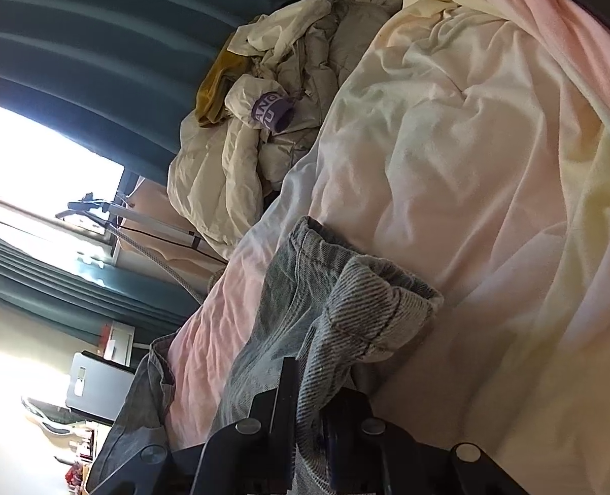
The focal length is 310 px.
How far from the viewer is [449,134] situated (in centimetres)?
17.8

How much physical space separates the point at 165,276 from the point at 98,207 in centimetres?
72.3

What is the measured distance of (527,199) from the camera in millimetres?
129

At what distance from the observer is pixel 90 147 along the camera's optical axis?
1.025 meters

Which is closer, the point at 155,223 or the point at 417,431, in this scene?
the point at 417,431

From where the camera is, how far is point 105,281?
145.8 cm

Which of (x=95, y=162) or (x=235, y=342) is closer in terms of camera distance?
(x=235, y=342)

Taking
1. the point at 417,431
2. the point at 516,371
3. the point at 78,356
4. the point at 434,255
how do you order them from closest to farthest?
1. the point at 516,371
2. the point at 417,431
3. the point at 434,255
4. the point at 78,356

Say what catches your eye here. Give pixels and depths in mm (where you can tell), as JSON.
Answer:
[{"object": "pink sheet", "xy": [208, 350], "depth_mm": 375}, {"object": "jeans", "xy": [365, 310]}, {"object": "rumpled cream duvet", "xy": [477, 173], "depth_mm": 158}, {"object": "bright window", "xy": [30, 157]}]

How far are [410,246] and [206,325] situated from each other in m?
0.317

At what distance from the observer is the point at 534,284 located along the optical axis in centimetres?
11.0

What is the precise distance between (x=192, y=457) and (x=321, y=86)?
0.725 meters

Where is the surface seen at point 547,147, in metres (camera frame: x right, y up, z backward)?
(0.130, 0.059, -0.123)

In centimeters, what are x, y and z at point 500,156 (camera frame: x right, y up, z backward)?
(11.2, 5.6, -14.7)

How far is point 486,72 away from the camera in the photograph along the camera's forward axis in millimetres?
170

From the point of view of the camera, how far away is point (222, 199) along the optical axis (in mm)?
866

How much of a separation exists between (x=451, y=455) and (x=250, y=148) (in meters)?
0.786

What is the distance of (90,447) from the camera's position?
1.068 m
